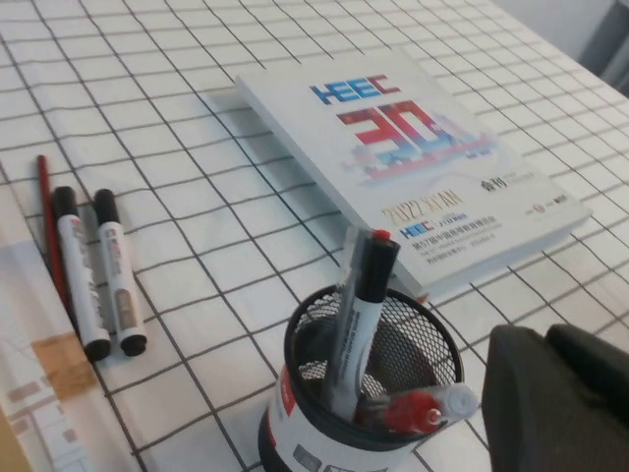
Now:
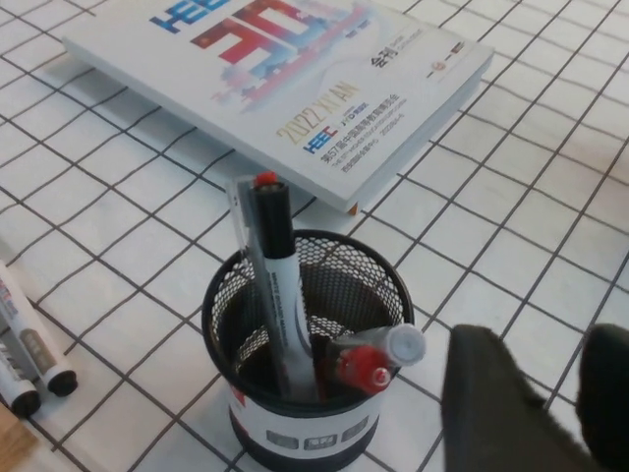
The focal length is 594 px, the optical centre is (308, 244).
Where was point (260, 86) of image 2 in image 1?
[381, 169]
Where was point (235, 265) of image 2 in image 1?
[325, 296]
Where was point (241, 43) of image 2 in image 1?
[377, 131]
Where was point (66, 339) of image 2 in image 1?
[148, 311]
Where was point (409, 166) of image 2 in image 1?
[482, 281]
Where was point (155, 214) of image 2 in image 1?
[255, 239]
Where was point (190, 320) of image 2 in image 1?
[253, 335]
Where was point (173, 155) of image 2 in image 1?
[287, 198]
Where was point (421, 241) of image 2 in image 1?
[473, 347]
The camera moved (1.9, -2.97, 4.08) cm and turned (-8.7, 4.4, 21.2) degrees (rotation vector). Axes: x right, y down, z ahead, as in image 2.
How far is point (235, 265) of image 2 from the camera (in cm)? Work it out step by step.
Match in image 1: (325, 296)
Lens distortion: small
Corrected for the turn = (325, 296) rotated by (8.7, -4.4, -21.2) degrees = (281, 206)
Parallax in y = 206 - 265 = -59 px
Pixels from centre = 206 - 244 = -38 px
Depth = (focal length · move down - pixels from centre · move ahead) / parallax = (594 · (-2.97) - (-38) · 4.08) / (-59) = (-1764.18 - (-155.04)) / (-59) = -1609.14 / (-59) = 27.3 cm
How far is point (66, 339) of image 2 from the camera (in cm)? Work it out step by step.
Match in image 1: (148, 311)
Lens distortion: small
Corrected for the turn = (148, 311) rotated by (8.7, -4.4, -21.2) degrees = (121, 285)
Parallax in x = 121 - 66 = 55 px
Pixels from centre = 121 - 308 = -187 px
Depth = (focal length · move right - pixels from centre · move ahead) / parallax = (594 · 1.9 - (-187) · 4.08) / 55 = (1128.6 - (-762.96)) / 55 = 1891.56 / 55 = 34.4 cm
